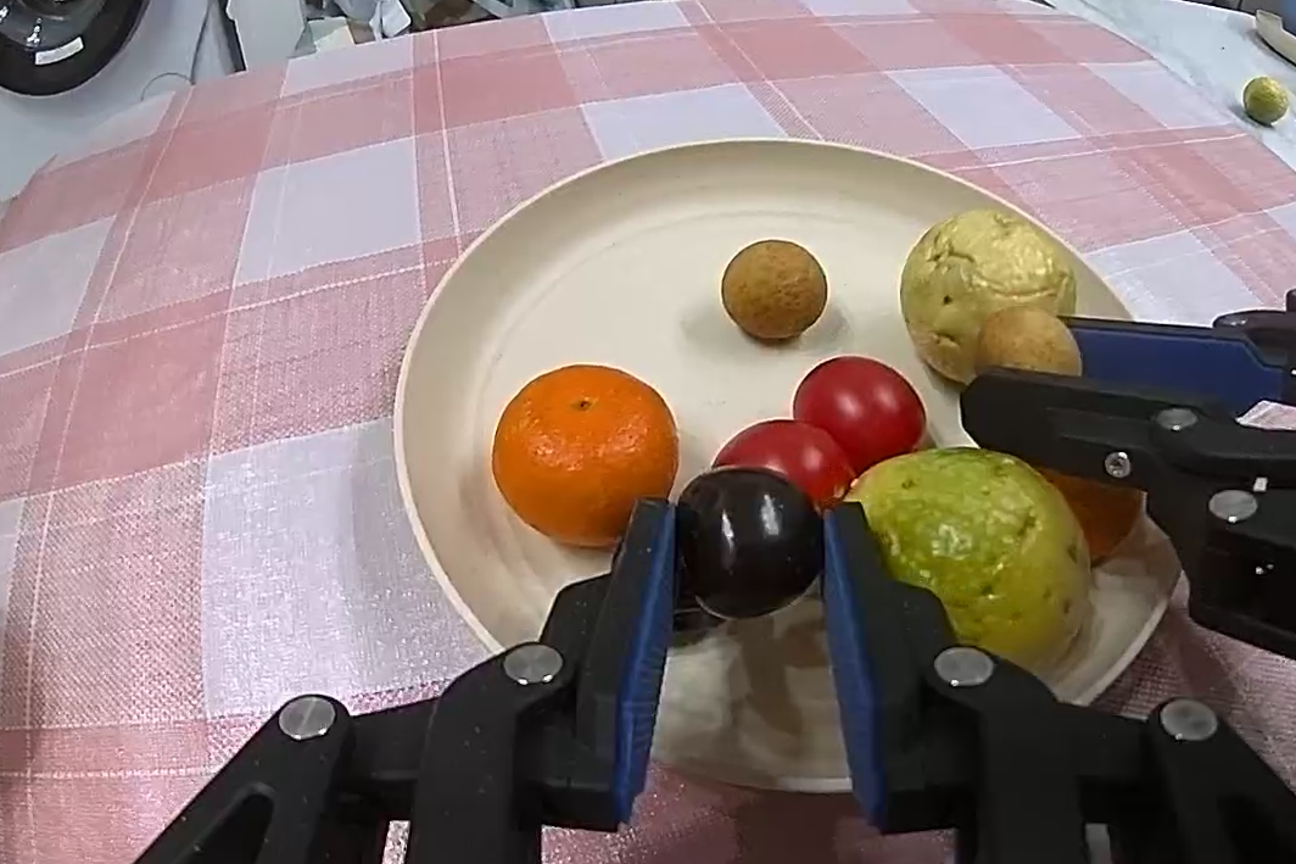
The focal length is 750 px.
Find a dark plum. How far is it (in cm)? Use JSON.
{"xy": [748, 558], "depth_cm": 11.2}
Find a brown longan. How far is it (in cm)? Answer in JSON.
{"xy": [774, 290], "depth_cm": 19.6}
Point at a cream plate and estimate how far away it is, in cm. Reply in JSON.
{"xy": [573, 244], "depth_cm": 21.8}
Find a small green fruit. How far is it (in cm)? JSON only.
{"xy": [1267, 100], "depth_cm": 58.0}
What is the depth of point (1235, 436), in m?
0.098
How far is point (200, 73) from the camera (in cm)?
95.1
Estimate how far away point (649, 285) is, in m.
0.219
